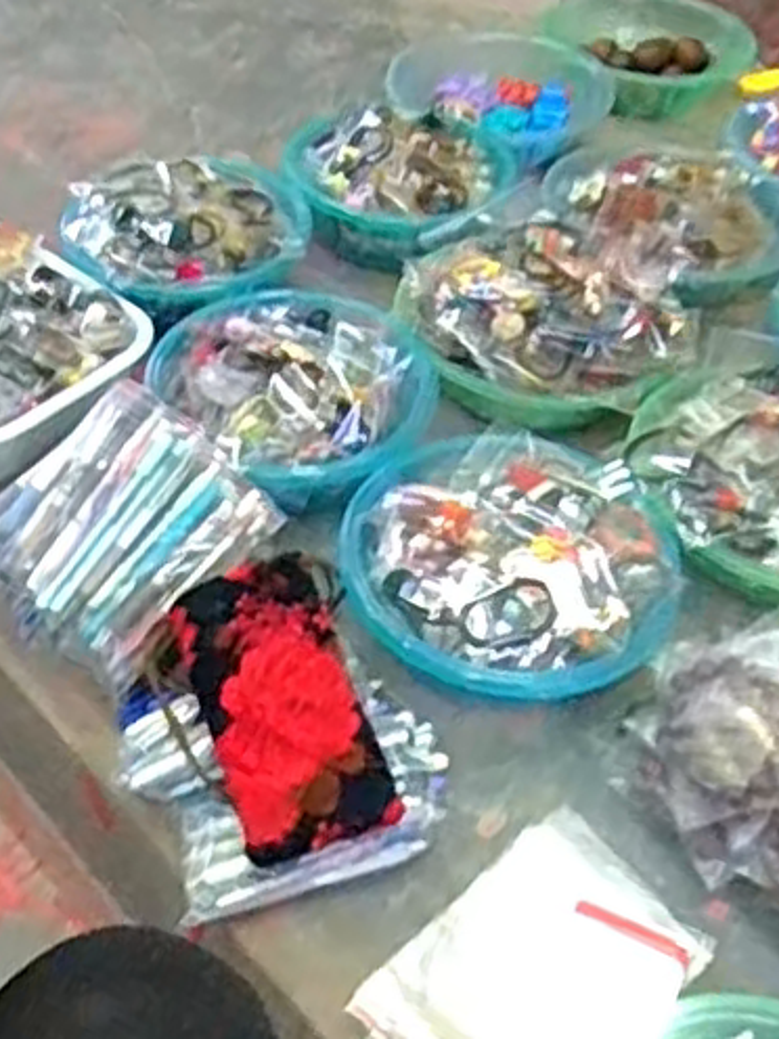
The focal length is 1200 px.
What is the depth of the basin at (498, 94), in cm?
131.4
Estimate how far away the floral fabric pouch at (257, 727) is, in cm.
72.4
